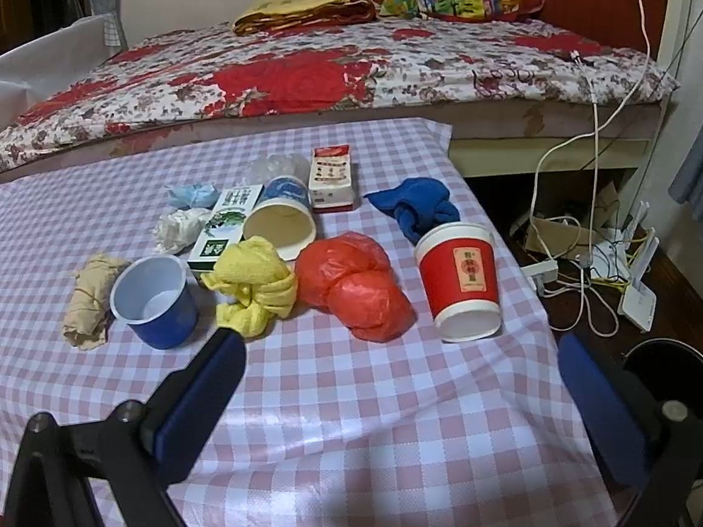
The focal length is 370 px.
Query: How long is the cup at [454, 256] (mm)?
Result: 98 mm.
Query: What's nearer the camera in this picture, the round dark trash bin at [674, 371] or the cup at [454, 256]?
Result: The cup.
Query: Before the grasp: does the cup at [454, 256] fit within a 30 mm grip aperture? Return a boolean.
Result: False
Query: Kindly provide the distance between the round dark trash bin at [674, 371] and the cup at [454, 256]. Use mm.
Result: 559 mm.
